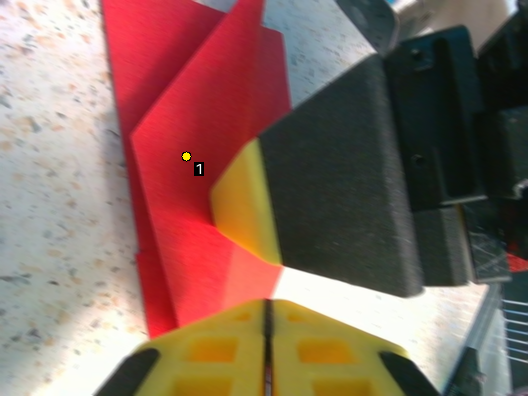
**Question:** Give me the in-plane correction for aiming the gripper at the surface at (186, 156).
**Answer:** 3.1 centimeters to the left / 3.2 centimeters up

